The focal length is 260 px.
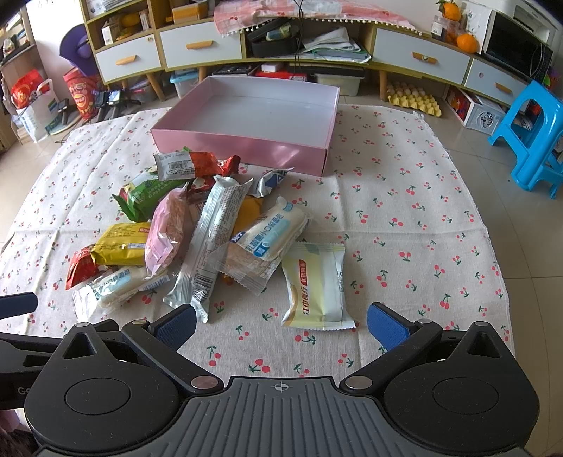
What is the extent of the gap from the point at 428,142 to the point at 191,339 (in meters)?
0.439

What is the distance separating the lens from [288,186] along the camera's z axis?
31.8 centimetres

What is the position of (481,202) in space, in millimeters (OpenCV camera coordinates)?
(731, -148, 754)

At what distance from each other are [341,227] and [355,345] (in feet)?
0.419

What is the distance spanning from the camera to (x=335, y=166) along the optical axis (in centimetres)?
33.7

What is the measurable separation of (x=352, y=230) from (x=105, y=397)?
0.269 meters

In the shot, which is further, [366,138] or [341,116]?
[341,116]

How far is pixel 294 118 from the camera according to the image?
401 mm

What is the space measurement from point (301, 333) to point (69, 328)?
255mm

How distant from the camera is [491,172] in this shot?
2.754 feet

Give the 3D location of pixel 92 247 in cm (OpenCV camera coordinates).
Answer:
(-21.3, 0.6, 23.8)

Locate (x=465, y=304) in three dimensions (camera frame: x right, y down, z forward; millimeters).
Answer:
(193, 66, 224)

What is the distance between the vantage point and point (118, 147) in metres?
0.378

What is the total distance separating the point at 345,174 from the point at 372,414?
317 mm

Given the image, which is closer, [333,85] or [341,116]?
[341,116]

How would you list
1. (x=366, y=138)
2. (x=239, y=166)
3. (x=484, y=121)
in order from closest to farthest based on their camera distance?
(x=239, y=166) → (x=366, y=138) → (x=484, y=121)

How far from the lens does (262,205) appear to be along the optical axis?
0.979ft

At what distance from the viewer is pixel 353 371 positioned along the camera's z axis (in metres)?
0.200

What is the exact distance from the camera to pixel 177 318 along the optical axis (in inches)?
4.24

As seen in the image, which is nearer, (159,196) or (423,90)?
(159,196)

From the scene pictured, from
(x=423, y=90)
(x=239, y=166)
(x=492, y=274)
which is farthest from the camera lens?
(x=423, y=90)

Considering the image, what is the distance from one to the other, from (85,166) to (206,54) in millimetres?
865

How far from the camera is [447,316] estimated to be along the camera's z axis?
222mm
